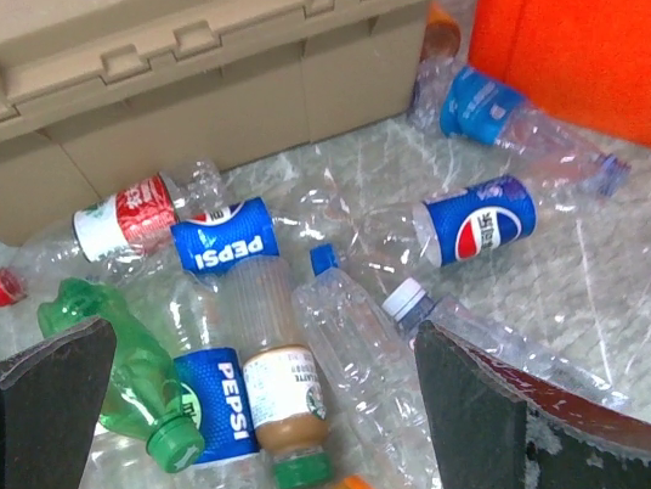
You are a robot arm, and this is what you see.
In standard pixel coordinates, does the green bottle located at (140, 412) have a smaller x-coordinate than the brown-filled bottle located at (279, 370)? Yes
If the brown-filled bottle located at (279, 370) and the green bottle located at (140, 412) swapped places, which way would the brown-filled bottle located at (279, 370) have to move across the image, left or right? Left
